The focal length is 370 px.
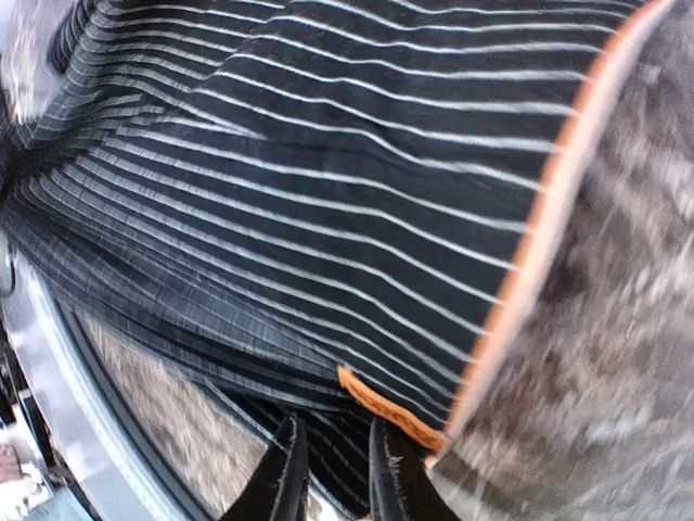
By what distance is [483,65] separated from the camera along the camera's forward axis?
0.07m

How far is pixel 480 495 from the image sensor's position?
0.09 m

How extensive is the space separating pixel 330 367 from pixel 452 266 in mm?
46

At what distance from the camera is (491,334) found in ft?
0.25

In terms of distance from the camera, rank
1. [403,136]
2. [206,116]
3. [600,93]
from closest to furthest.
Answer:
[600,93], [403,136], [206,116]

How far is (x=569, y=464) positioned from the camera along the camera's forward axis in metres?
0.07

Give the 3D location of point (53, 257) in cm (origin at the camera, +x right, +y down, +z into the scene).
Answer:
(-16.3, -0.1, 17.1)

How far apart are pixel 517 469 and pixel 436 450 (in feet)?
0.08

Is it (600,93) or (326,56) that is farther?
(326,56)

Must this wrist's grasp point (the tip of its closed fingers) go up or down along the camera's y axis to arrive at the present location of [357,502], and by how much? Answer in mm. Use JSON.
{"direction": "down", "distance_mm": 17}

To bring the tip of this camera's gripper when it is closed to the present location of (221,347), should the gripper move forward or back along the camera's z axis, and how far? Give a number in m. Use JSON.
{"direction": "forward", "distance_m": 0.029}

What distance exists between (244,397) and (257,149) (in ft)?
0.27

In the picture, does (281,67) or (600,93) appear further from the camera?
(281,67)

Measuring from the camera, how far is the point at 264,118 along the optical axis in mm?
100

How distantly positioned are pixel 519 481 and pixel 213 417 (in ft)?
0.40

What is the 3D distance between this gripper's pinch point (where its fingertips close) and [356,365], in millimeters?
24

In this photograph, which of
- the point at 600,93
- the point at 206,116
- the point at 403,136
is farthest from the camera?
the point at 206,116

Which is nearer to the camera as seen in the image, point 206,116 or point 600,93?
point 600,93

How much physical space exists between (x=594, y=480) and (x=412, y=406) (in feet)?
0.18

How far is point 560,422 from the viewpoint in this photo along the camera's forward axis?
72 millimetres

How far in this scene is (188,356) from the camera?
130mm

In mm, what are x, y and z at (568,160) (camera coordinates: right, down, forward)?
(47, -20, 63)

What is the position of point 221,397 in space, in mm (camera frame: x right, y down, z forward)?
(-44, 52, 130)

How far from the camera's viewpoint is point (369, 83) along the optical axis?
8.3 centimetres

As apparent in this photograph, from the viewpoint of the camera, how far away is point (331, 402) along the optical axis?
4.06 inches

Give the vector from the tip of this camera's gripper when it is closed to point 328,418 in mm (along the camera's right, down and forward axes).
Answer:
(-3, -5, 9)
